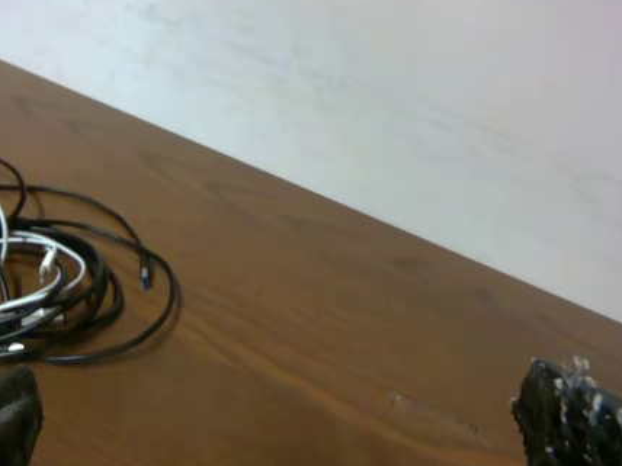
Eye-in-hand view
> What's the depth of the surface at (223, 57) in this frame? Use a full sentence.
The surface at (223, 57) sits 60 cm from the camera.
> Now find how far the surface at (167, 378) is from the surface at (425, 275). Use a full sentence.
Between the surface at (425, 275) and the surface at (167, 378), the distance is 33 cm.
> does the surface at (167, 378) exceed 20 cm in distance from the camera
True or false?
True.
> Range to the surface at (618, 183)? Use a full sentence.
The surface at (618, 183) appears at a camera distance of 55 cm.
> the surface at (256, 230) vs the surface at (320, 327), which is further away
Use a full sentence.
Out of the surface at (256, 230) and the surface at (320, 327), the one further from the camera is the surface at (256, 230).
> Any idea how far the surface at (358, 266) is from the surface at (256, 230)? Reply in plain English.
Straight-line distance, the surface at (358, 266) to the surface at (256, 230): 11 cm.
> Can you tell how far the surface at (358, 266) is from the camera? Use a full sentence.
The photo places the surface at (358, 266) at a depth of 51 cm.
